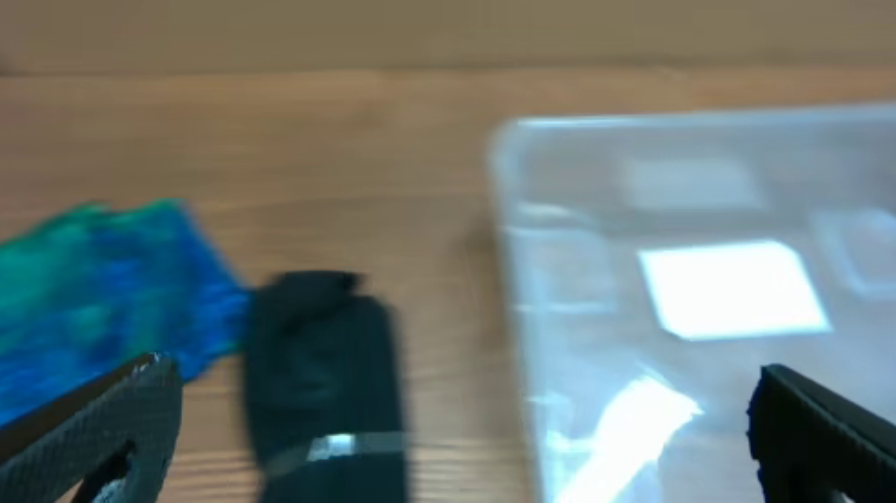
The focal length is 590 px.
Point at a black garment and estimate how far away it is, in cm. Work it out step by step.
Pixel: (320, 376)
Opposite edges: (247, 395), (397, 383)
Size in the image = √((397 - 247)² + (395 - 383)²) = 150 px
Actual size ≈ 10.0 cm
Distance from the camera = focal length · actual size / size in the image = 590 · 10.0 / 150 = 39.3 cm
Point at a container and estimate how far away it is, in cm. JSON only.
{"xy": [809, 238], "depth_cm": 50.8}
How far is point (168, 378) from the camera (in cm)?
9.2
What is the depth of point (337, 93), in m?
0.604
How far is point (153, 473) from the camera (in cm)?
8.8
